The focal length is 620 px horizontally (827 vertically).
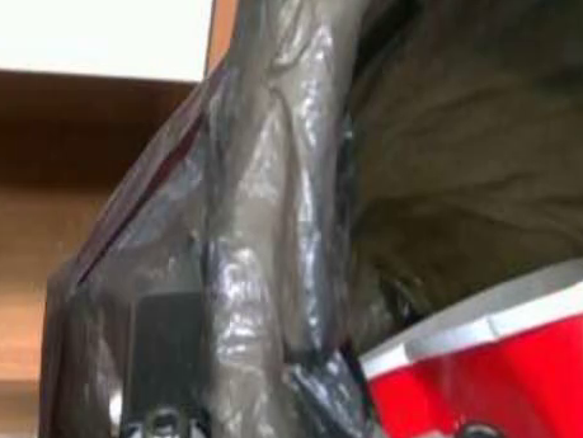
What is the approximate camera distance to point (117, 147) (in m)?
0.676

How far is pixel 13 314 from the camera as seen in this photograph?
1.635ft

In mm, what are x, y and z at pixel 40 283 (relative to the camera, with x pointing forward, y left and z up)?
(529, 225, -43)

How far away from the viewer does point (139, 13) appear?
0.324 metres

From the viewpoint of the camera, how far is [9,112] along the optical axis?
2.166 feet

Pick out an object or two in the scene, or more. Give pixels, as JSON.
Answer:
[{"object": "red cup", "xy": [551, 366]}]

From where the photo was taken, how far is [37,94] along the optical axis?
2.170 ft

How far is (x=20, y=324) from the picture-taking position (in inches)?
19.48

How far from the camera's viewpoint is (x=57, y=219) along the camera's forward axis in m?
0.584

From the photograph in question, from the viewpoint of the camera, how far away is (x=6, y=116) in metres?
0.660
